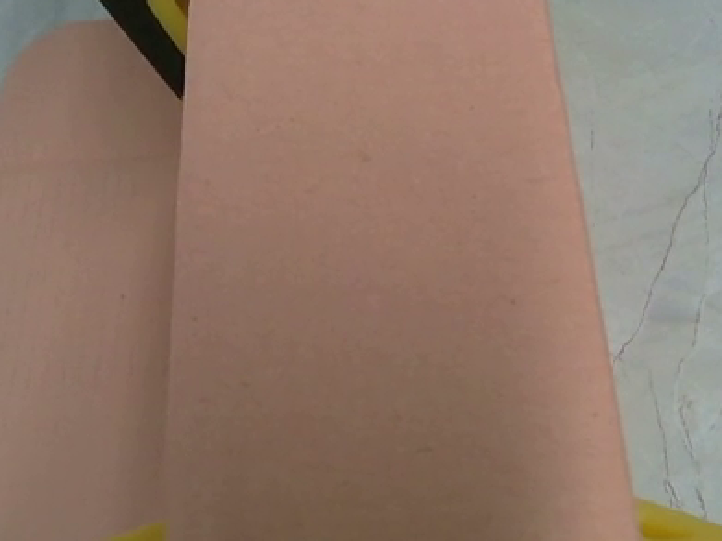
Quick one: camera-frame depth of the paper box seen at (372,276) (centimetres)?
around 6.8 cm
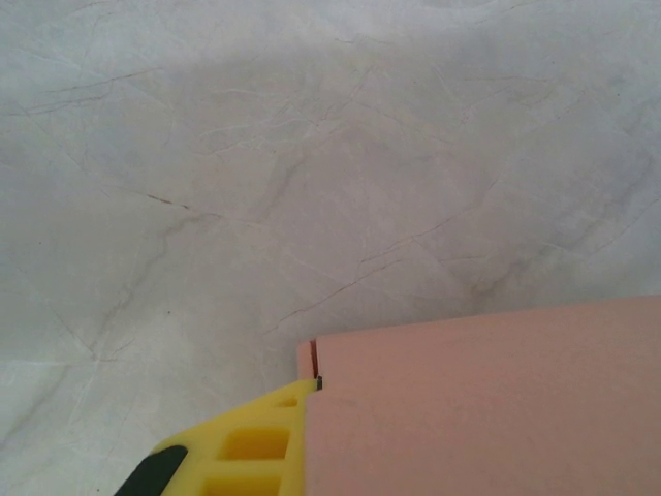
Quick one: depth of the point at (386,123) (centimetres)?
around 20.6 cm
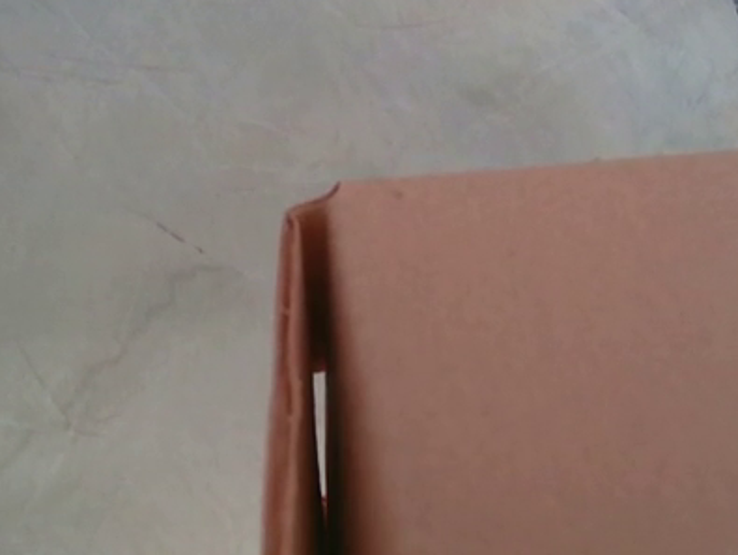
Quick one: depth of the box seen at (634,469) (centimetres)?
around 5.5 cm
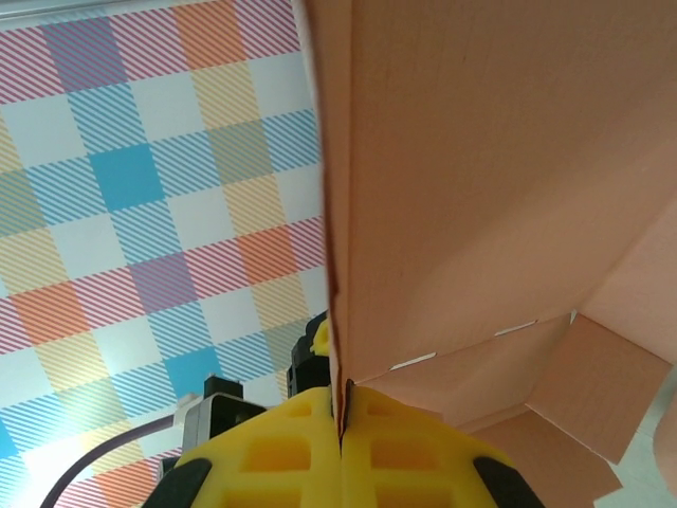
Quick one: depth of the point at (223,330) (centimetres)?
around 72.1 cm
